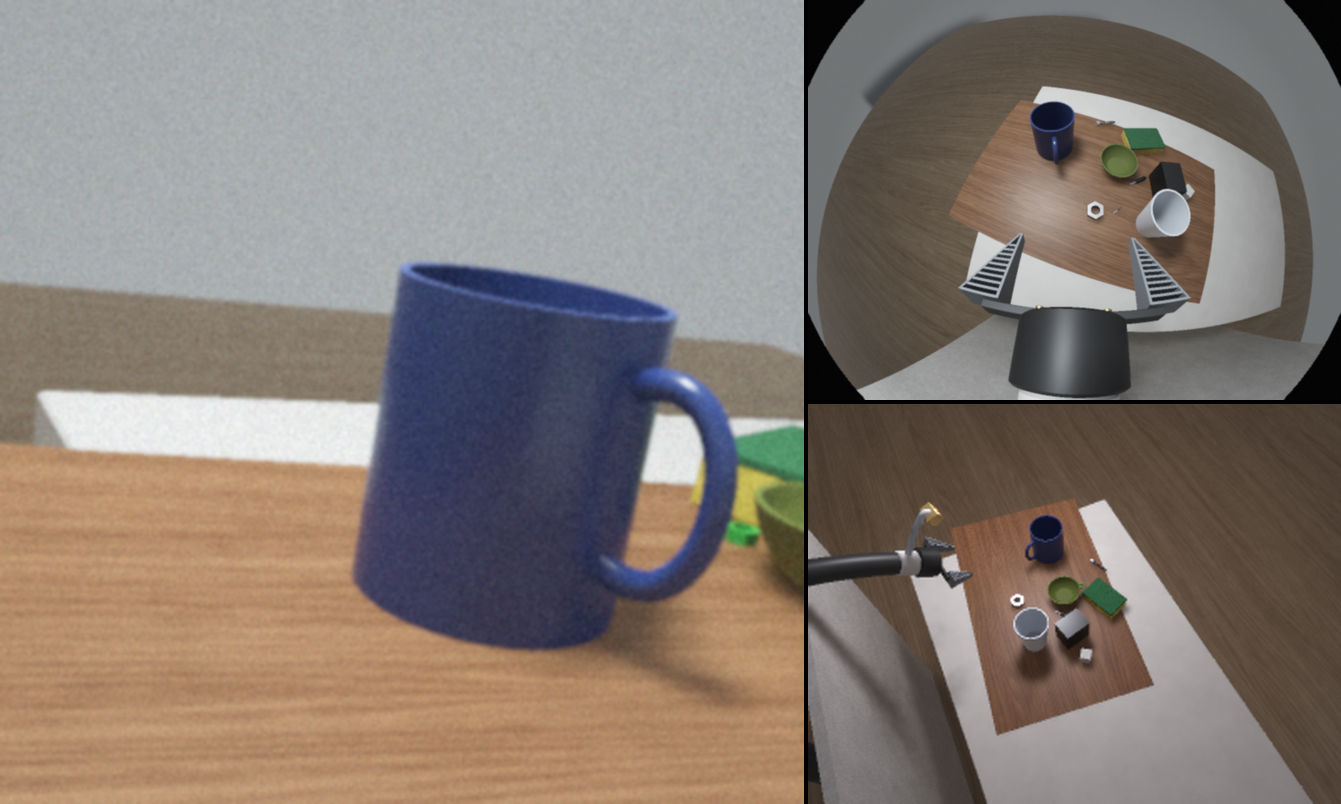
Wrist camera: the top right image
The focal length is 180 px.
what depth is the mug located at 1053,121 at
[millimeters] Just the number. 402
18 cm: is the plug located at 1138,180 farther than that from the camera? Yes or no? Yes
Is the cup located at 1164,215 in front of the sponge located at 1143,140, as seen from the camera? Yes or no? Yes
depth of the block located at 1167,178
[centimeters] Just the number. 33.6
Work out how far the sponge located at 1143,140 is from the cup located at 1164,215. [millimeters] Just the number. 194
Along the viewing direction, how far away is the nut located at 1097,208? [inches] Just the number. 14.7
